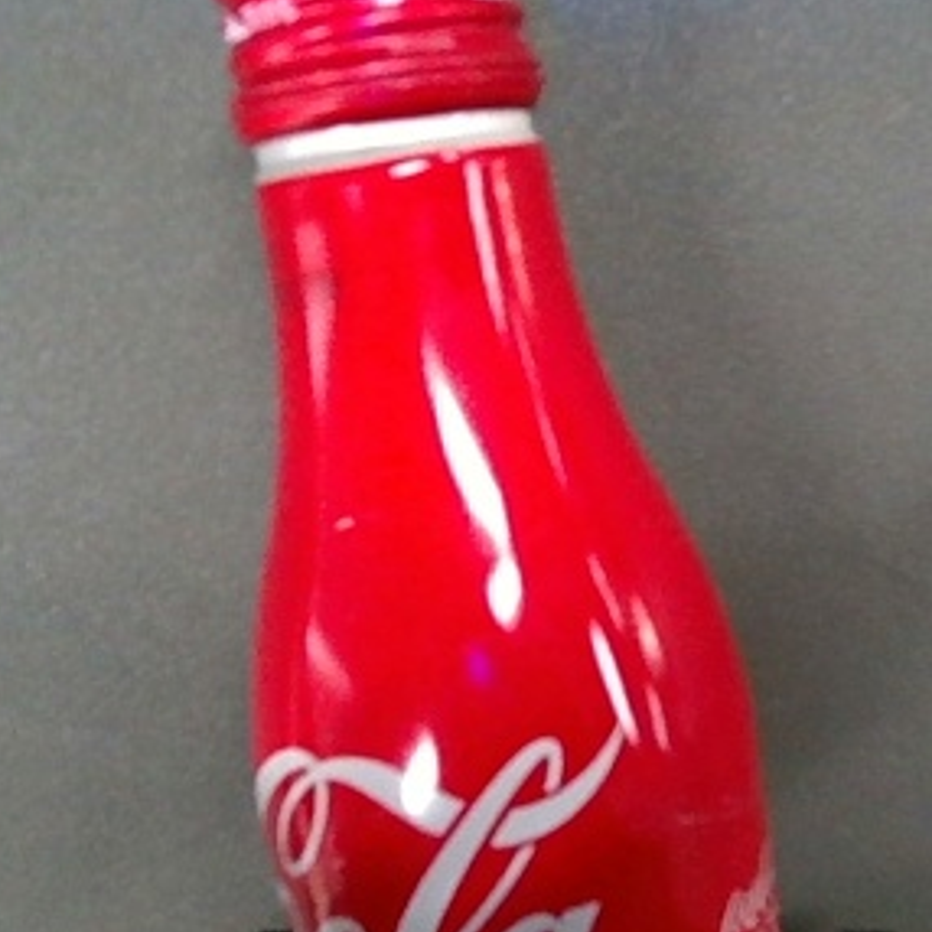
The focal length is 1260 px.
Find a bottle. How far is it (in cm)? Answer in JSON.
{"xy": [500, 747], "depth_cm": 11.2}
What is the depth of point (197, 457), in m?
0.143
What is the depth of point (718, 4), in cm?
13.6
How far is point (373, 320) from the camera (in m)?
0.111
